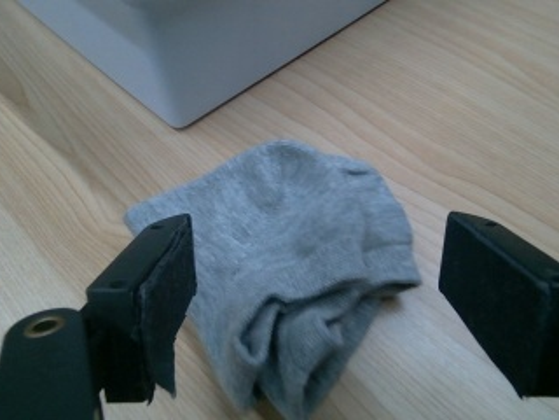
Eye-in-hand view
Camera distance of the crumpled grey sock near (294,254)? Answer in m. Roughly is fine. 0.13 meters
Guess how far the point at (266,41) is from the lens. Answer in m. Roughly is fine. 0.20 meters
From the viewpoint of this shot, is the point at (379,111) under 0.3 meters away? Yes
